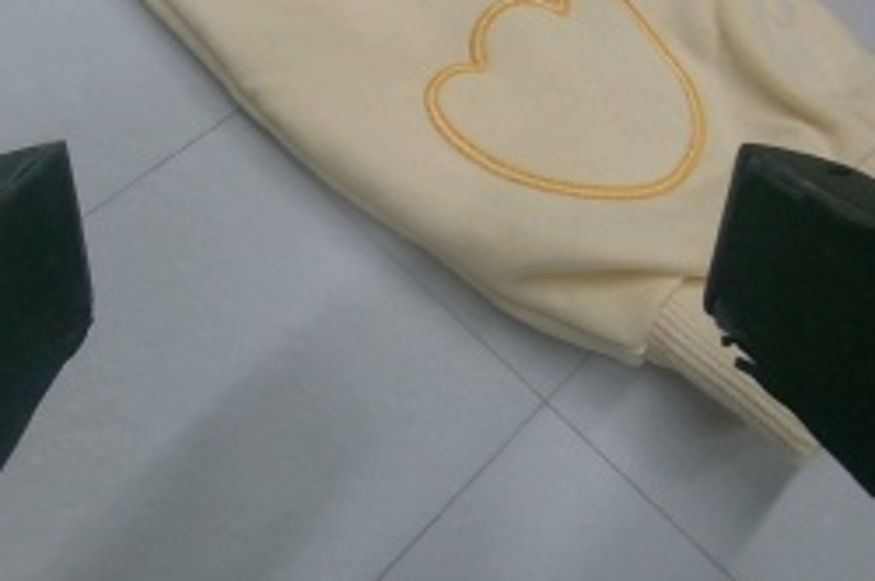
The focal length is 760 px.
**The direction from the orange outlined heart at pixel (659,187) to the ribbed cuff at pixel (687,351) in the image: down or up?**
down

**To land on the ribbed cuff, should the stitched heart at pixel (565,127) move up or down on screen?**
down

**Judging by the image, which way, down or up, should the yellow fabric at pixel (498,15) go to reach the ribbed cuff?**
down

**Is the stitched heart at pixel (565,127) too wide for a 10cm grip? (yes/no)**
no

